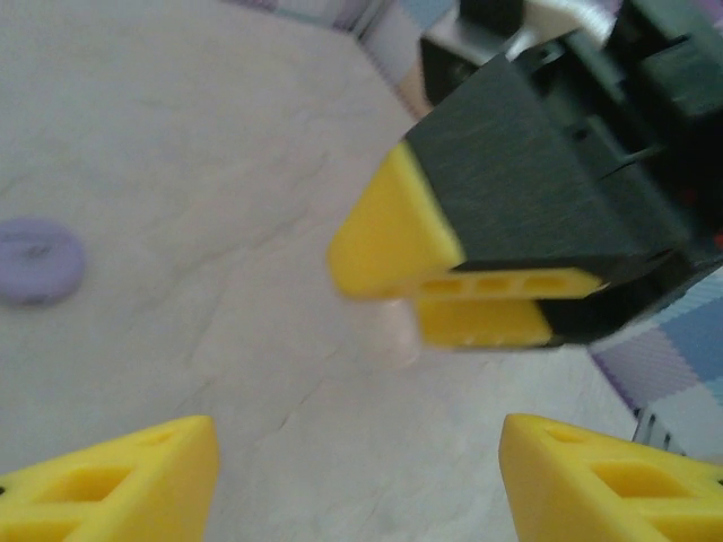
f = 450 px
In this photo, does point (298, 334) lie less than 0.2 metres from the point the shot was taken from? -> nope
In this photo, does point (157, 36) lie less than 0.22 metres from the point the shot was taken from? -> nope
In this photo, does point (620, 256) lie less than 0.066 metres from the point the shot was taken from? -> nope
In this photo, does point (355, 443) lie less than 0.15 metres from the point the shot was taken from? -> nope
